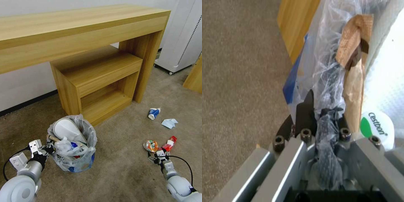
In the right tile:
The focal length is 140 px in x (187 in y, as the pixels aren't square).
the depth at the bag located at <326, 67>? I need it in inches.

Around 4.7in.

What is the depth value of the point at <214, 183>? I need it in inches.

Around 12.6in.

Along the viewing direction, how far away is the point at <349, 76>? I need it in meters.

Around 0.117m.

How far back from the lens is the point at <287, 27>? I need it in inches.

Around 24.0in.

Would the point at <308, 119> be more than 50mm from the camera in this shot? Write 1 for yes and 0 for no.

1

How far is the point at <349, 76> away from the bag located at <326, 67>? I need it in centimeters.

Around 2.0cm.

